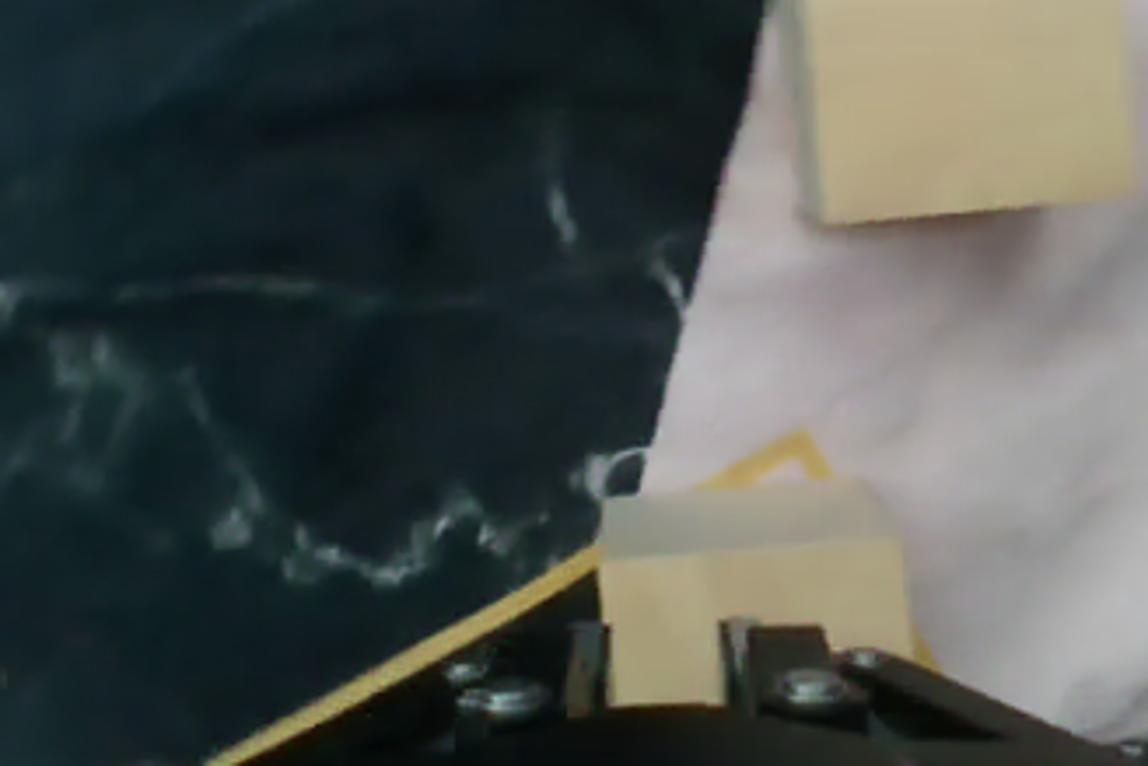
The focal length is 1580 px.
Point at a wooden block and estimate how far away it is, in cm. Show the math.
Location: (946, 12)
Edges: (797, 77), (1125, 44)
Apparent span = sqrt((1125 - 797)**2 + (77 - 44)**2) = 330 px
True span ~ 6.3 cm
Depth = focal length * true span / apparent span = 1580 * 6.3 / 330 = 30.2 cm
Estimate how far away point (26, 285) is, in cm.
35.2
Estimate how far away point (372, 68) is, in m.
0.353
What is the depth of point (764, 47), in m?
0.357
